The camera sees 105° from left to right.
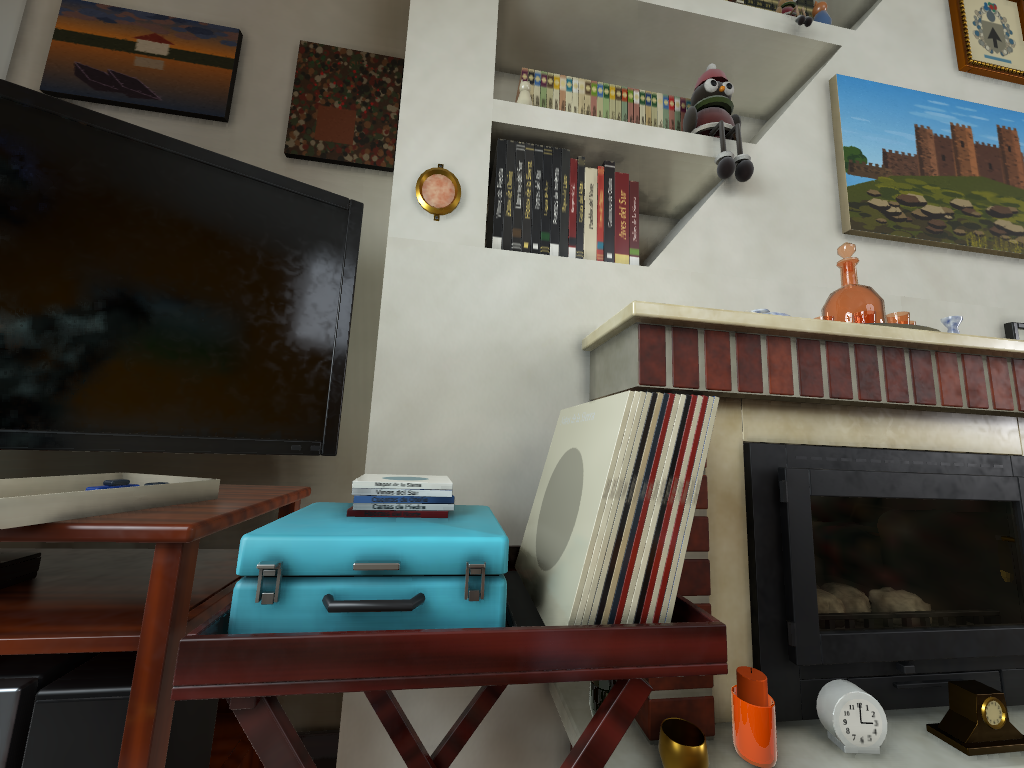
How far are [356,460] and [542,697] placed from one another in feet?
2.463

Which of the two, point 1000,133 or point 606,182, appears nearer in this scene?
point 606,182

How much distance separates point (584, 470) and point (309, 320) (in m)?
0.772

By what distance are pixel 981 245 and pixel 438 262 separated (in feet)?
5.293

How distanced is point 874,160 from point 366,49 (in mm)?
1649

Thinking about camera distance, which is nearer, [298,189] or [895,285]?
[298,189]

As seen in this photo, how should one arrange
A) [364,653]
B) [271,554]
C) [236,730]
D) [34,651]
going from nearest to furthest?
[364,653]
[271,554]
[34,651]
[236,730]

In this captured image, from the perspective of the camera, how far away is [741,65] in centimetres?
133.1

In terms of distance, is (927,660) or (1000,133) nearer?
(927,660)

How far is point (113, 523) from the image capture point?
52.8cm

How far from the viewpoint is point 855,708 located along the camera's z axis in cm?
65.7

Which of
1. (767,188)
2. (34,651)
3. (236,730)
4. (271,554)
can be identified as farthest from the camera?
(767,188)

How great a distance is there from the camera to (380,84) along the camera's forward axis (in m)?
1.310

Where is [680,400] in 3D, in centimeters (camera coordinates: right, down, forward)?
(21.4, 2.1, 50.1)

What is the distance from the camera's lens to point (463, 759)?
2.636 ft

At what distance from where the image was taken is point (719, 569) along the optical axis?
748 millimetres

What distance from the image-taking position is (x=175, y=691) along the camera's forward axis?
36.0 cm

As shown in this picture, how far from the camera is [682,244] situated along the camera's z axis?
105.8cm

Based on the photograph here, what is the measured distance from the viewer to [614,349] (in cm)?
82.4

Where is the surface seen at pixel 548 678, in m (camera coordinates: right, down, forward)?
(0.038, 0.306, 0.411)

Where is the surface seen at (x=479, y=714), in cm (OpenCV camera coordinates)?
(-5.6, 56.6, 67.7)

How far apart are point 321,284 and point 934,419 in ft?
4.756

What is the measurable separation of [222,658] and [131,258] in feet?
2.727
